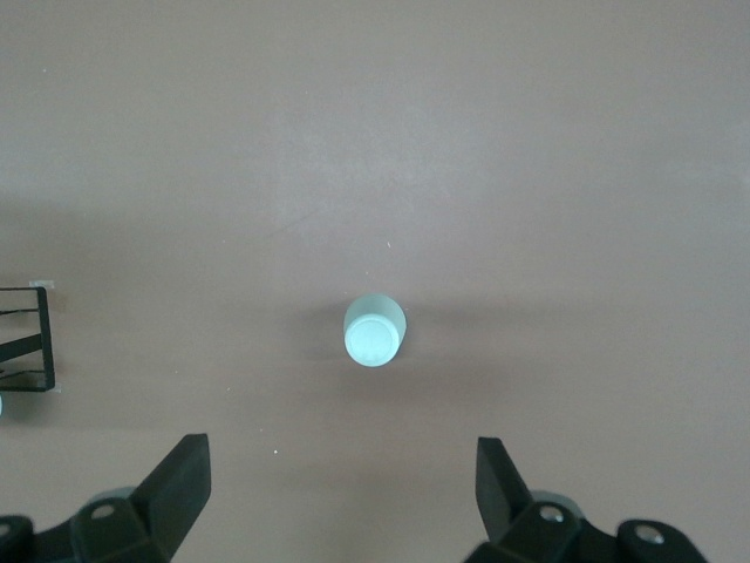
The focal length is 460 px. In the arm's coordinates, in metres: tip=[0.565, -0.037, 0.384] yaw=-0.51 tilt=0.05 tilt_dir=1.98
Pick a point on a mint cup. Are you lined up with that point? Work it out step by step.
Mint cup: pixel (375, 330)
Spot straight below the gripper: (375, 315)
Offset right in the image: about 0.000 m
Offset up in the image: about -0.015 m
Image right, in the arm's axes = (cos(yaw), sin(yaw)) = (cos(-0.51), sin(-0.51)) = (0.873, -0.488)
Image up, in the arm's axes = (-sin(yaw), cos(yaw)) = (0.488, 0.873)
Move = offset right * image right + offset up * image up = 0.000 * (0.873, -0.488) + (-0.015) * (0.488, 0.873) = (-0.007, -0.013) m
New position = tip + move = (0.565, -0.037) + (-0.007, -0.013) = (0.558, -0.050) m
Length of the move = sqrt((-0.007)^2 + (-0.013)^2) = 0.015 m
Lined up (within 0.02 m)? 0.015 < 0.02, so yes
